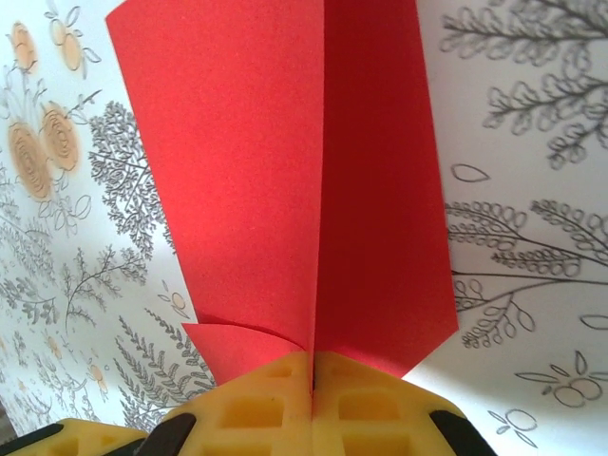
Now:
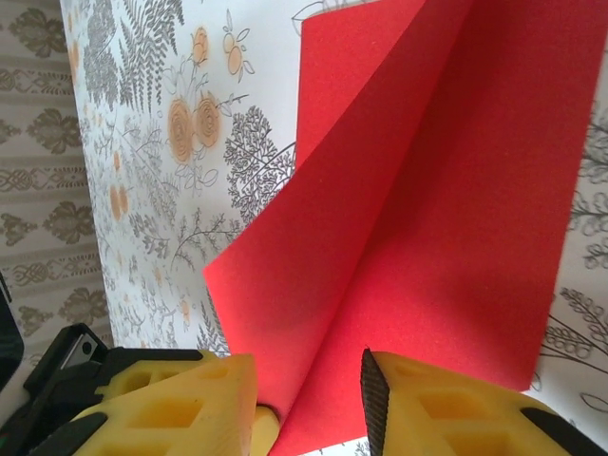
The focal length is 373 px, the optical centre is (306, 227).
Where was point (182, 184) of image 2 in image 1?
[51, 226]
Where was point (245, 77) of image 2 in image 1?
[91, 69]
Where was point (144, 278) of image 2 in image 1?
[38, 355]
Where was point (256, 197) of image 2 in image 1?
[144, 212]
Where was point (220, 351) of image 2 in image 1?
[153, 409]
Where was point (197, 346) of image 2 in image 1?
[123, 413]
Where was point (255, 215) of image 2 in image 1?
[149, 234]
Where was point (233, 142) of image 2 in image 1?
[98, 154]
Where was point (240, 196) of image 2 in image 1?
[125, 217]
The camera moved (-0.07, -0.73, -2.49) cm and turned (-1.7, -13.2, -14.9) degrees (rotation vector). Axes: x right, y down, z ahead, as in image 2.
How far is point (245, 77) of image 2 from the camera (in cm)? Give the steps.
Same point in image 1: (91, 69)
Lens distortion: small
Corrected for the turn = (91, 69) rotated by (1.7, 13.2, 14.9) degrees = (235, 34)
Disparity in y = 34 − 77 = -43 px
Pixels from centre = 34 − 227 = -193 px
Depth = (focal length × move down − pixels from centre × move ahead) ÷ disparity = (373 × (-0.73) − (-193) × (-2.49)) ÷ (-43) = (-272.29 − 480.57) ÷ (-43) = -752.86 ÷ (-43) = 17.5 cm
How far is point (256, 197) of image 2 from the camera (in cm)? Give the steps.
Same point in image 1: (144, 212)
Lens distortion: small
Corrected for the turn = (144, 212) rotated by (1.7, 13.2, 14.9) degrees = (247, 174)
Disparity in y = 174 − 197 = -23 px
Pixels from centre = 174 − 227 = -53 px
Depth = (focal length × move down − pixels from centre × move ahead) ÷ disparity = (373 × (-0.73) − (-53) × (-2.49)) ÷ (-23) = (-272.29 − 131.97) ÷ (-23) = -404.26 ÷ (-23) = 17.6 cm
